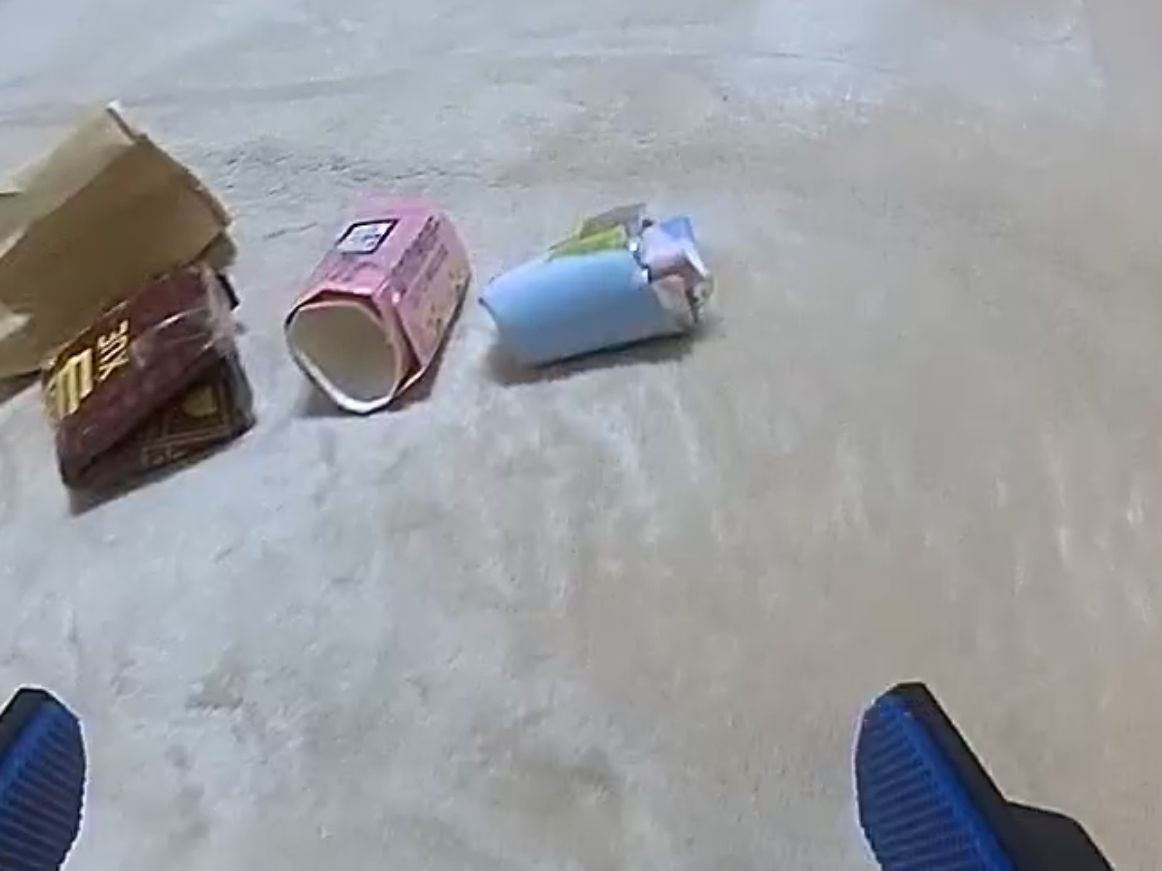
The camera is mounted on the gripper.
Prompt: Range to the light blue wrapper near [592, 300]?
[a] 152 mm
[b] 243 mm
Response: [b] 243 mm

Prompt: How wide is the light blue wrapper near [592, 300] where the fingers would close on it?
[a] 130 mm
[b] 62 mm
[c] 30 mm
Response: [c] 30 mm

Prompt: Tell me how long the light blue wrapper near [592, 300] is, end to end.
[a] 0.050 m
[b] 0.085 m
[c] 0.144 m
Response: [a] 0.050 m

